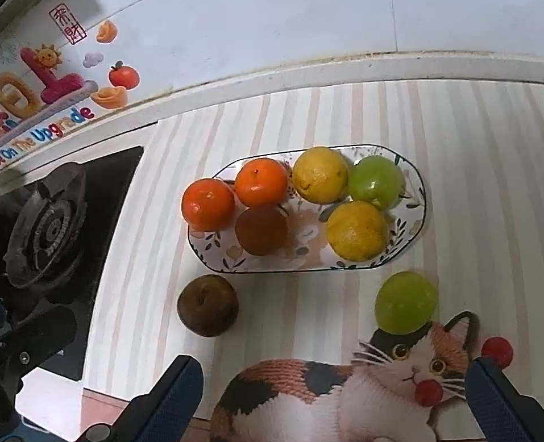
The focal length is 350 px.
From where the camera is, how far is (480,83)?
42.8 centimetres

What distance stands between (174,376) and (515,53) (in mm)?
558

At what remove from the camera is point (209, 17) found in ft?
1.434

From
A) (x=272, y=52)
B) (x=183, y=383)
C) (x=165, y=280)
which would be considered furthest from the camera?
(x=272, y=52)

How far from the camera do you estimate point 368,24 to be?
0.416 m

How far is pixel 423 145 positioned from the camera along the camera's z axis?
404 millimetres

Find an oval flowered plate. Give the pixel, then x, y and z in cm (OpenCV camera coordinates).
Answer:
(422,211), at (15.1, -1.2, 33.3)

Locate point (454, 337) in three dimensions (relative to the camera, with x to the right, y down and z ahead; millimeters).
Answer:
(171, 109, 287)

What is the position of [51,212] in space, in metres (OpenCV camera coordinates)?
(-0.431, -0.029, 0.585)

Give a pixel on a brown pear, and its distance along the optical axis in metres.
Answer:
(208,305), 0.337 metres

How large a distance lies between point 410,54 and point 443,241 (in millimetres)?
284

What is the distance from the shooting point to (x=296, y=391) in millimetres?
316

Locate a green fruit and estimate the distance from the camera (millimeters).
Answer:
(406,302), 280 millimeters

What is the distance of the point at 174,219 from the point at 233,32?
11.10 inches

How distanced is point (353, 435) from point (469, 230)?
0.244m

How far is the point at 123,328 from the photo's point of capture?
0.427 m

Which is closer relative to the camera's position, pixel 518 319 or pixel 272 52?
pixel 518 319

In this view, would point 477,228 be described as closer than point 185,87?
Yes

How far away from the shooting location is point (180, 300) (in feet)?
1.159

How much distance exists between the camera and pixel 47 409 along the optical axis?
0.416 m
